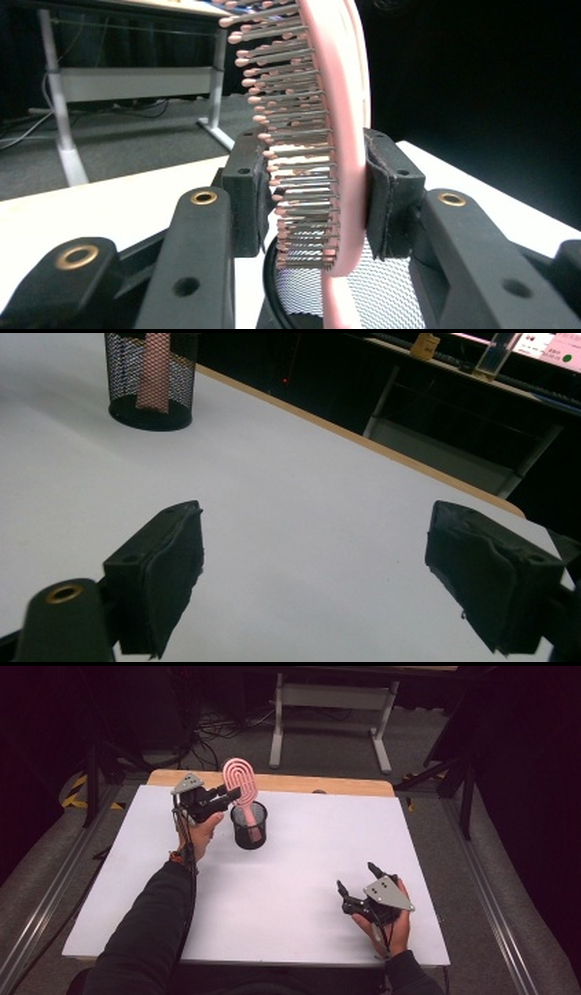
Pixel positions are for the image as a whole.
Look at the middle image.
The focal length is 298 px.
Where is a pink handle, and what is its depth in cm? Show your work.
Pixel: (157, 374)
Endpoints: (141, 371), (168, 372)
Span in the image = sqrt((168 - 141)^2 + (372 - 371)^2) = 27 px
Real span ≈ 2.3 cm
Depth = focal length * real span / span in the image = 298 * 2.3 / 27 = 25.4 cm
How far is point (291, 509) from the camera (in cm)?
25.7
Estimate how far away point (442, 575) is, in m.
0.087
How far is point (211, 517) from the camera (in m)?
0.223
